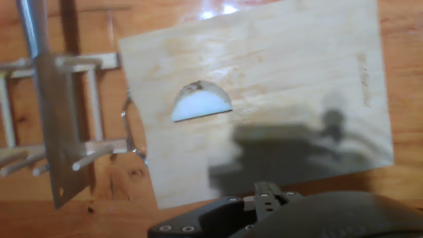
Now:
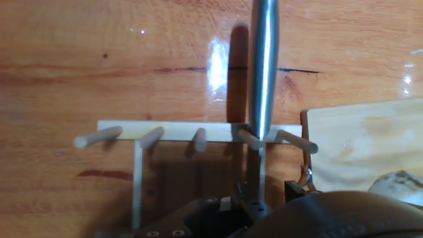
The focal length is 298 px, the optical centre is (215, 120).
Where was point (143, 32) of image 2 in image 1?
out of view
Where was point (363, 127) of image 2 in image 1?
[164, 49]
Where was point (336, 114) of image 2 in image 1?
[141, 40]
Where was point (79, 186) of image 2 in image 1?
out of view
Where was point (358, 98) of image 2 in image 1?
[167, 25]
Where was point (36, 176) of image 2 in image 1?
out of view
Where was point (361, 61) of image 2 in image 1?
out of view
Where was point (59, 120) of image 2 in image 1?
out of view
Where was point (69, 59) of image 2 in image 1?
out of view
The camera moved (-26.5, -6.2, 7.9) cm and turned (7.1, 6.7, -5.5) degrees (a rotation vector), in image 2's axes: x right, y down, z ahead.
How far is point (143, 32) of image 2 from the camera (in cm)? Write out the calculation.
In image 1: out of view, so can't triangulate
Depth ≈ 32.2 cm
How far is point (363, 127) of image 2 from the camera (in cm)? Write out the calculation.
In image 1: (164, 49)
Lens distortion: small
Without the rotation = (164, 49) rotated by (-7.1, -6.7, 5.5) degrees = (134, 80)
Shift in x = 134 − 363 = -229 px
Pixels from centre = 134 − 215 = -81 px
Depth = (focal length × move right − pixels from centre × move ahead) / shift = (298 × (-26.5) − (-81) × 7.9) / (-229) = (-7897 − (-639.9)) / (-229) = -7257.1 / (-229) = 31.7 cm
